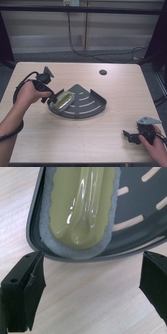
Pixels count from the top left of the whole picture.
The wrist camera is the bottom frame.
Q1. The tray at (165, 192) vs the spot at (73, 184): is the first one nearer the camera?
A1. no

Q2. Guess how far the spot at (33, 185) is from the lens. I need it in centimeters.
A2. around 19.4cm

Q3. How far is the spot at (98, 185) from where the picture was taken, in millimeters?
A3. around 152mm

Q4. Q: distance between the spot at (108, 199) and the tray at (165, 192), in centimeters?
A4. around 10.9cm

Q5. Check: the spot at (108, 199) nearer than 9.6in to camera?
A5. yes

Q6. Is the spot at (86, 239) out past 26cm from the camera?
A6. no

